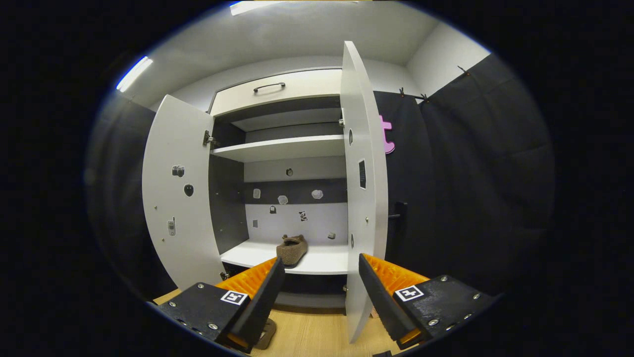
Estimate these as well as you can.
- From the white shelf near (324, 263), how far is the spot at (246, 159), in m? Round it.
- 0.60 m.
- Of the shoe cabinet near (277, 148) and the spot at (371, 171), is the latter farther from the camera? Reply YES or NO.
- NO.
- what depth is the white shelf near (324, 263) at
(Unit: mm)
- 480 mm.
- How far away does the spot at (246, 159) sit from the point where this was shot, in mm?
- 680 mm.
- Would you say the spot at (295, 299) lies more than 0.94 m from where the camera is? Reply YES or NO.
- NO.
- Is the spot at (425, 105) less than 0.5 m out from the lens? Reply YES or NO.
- NO.
